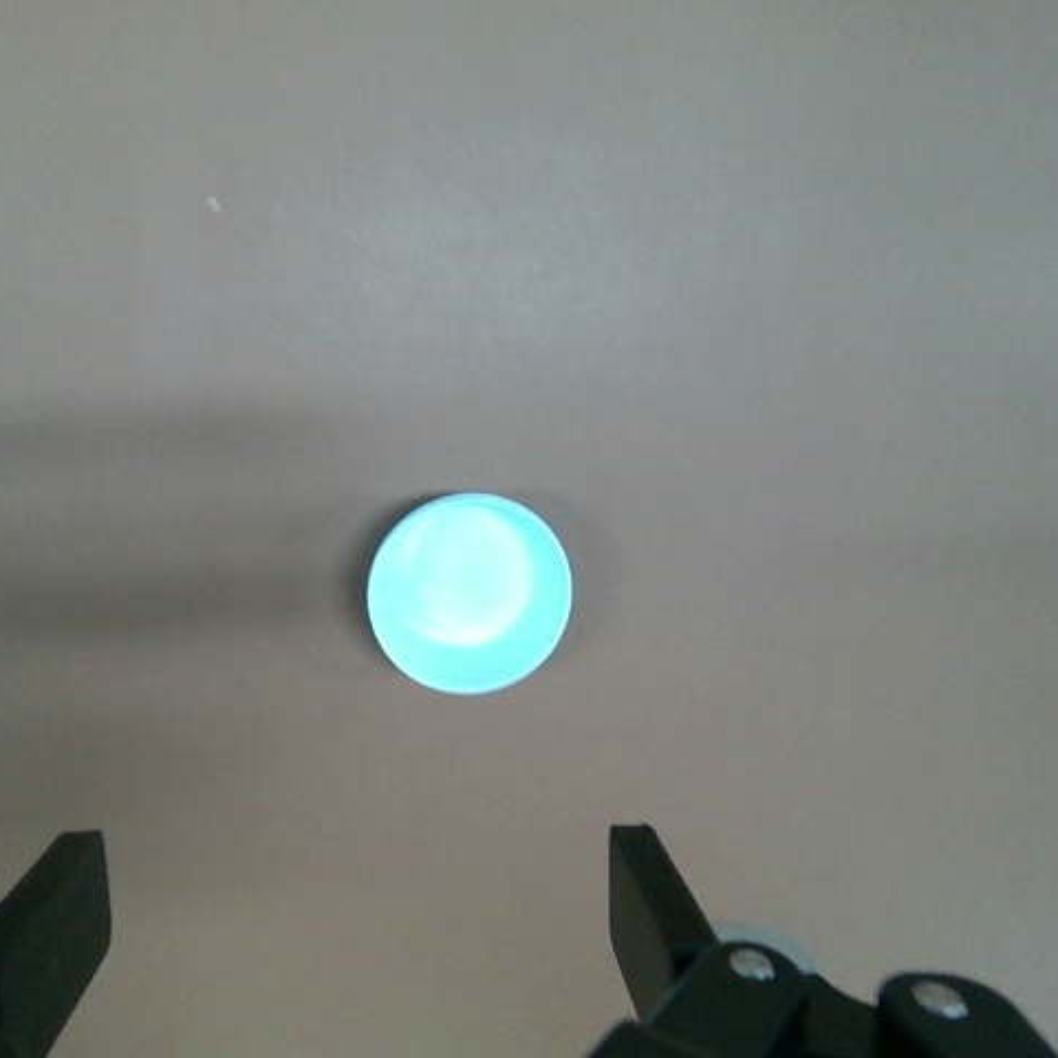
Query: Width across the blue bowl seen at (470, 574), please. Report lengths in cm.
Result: My estimate is 12.1 centimetres.
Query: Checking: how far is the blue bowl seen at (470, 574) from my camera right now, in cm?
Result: That's 52.7 centimetres.
